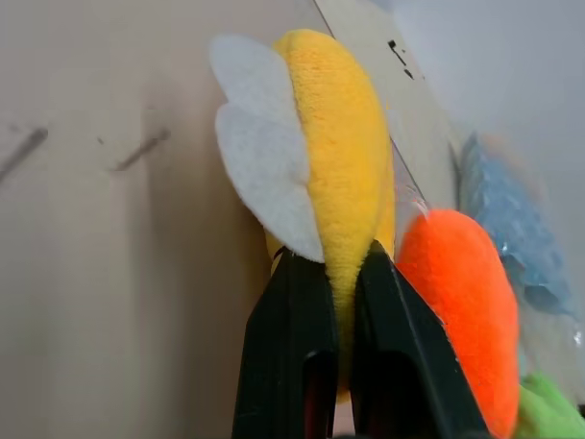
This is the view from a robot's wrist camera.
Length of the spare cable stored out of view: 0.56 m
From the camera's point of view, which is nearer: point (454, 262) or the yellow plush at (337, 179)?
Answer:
The yellow plush at (337, 179).
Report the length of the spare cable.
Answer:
0.56 m
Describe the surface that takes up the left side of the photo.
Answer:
It is a plain, pale greyish-beige surface with a few dark marks on it.
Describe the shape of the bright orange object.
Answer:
It is a rounded, elongated oval.
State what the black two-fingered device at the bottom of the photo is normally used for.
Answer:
Gripping and picking up objects
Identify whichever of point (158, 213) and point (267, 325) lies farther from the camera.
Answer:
Point (158, 213).
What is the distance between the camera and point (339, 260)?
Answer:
7.2cm.
